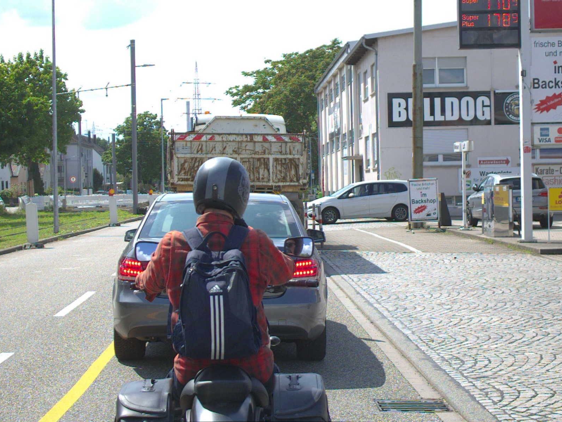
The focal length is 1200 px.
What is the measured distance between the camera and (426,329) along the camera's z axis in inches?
499

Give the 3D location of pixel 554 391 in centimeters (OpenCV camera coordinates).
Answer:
(199, 130, 877)

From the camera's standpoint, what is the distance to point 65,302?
51.3ft

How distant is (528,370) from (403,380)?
99 cm

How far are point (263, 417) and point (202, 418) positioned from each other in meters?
0.40

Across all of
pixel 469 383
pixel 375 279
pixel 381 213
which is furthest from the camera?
pixel 381 213

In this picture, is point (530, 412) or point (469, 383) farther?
point (469, 383)

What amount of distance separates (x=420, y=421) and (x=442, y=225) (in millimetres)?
28372

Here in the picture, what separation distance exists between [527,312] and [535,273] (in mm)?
5232

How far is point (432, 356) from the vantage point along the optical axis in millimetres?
10650

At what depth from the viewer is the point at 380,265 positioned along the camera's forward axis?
22257 millimetres

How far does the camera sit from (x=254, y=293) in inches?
189

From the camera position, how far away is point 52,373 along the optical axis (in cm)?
1010

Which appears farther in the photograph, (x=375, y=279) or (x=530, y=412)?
(x=375, y=279)

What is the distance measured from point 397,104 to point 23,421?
140 ft

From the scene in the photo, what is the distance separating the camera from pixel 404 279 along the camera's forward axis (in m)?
19.0

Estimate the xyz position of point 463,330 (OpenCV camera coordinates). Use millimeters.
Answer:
(1879, 1221, 12435)

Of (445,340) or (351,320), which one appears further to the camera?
(351,320)

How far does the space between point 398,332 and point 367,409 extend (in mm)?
4132

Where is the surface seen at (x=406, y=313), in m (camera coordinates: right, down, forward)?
(1.48, 1.20, 14.17)

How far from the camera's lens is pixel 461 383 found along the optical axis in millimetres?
9435

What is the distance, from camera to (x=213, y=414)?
457cm

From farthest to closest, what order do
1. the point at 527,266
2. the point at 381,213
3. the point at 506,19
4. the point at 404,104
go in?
the point at 404,104 > the point at 381,213 > the point at 506,19 > the point at 527,266
